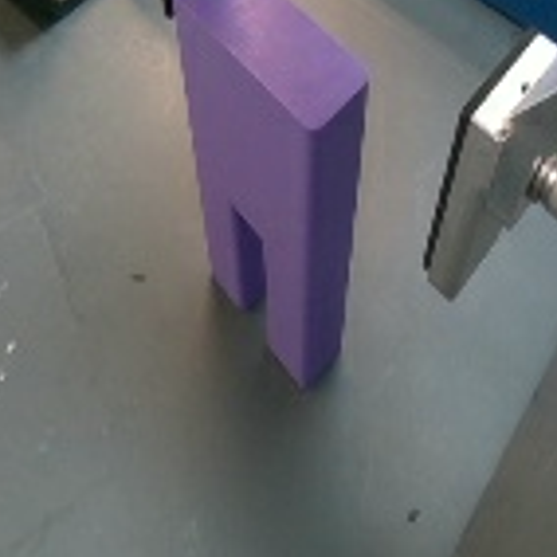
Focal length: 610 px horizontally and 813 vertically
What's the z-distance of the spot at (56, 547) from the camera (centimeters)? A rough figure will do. The spot at (56, 547) sits about 20 cm away.
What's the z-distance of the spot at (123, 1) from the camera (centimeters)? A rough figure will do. The spot at (123, 1) sits about 30 cm away.
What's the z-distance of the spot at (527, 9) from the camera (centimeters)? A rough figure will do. The spot at (527, 9) sits about 28 cm away.
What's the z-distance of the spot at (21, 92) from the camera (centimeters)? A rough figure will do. The spot at (21, 92) sits about 28 cm away.
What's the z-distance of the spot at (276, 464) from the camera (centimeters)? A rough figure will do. The spot at (276, 464) sits about 21 cm away.
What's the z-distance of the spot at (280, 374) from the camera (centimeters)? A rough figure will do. The spot at (280, 374) sits about 22 cm away.
